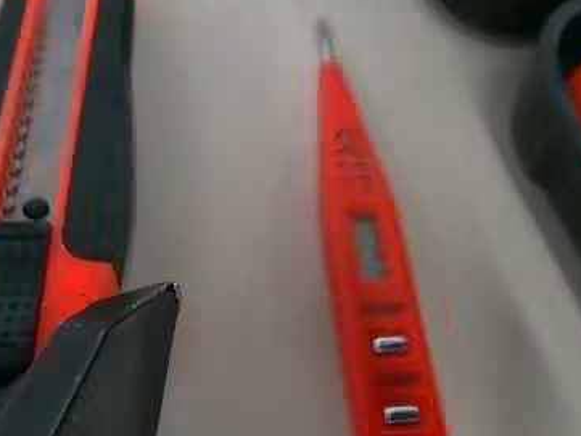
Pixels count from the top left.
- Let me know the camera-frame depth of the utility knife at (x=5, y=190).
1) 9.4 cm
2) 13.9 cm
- 2
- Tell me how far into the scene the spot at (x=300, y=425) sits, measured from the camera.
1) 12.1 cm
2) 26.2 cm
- 1
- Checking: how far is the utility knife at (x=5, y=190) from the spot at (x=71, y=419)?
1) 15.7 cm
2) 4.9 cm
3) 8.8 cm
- 3
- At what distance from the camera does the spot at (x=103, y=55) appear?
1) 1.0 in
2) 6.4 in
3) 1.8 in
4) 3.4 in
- 2
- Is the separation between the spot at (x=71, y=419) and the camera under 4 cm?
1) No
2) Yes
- 1
